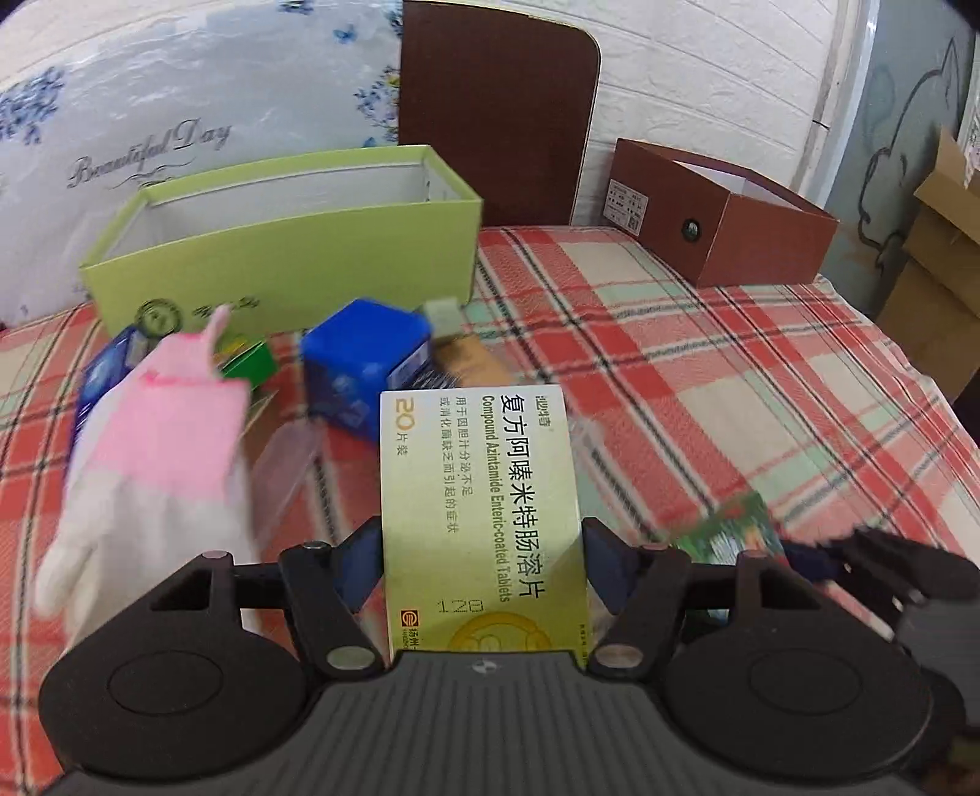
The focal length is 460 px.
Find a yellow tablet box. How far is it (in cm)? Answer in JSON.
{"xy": [478, 490], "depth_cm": 13.7}
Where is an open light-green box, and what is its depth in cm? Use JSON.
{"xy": [294, 244], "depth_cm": 25.3}
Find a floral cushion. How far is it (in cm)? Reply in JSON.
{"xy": [153, 110], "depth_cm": 24.7}
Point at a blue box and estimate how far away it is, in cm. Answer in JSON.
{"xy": [364, 362], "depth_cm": 21.3}
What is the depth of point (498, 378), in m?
0.25
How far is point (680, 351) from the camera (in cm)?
34.5
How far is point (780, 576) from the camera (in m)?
0.07
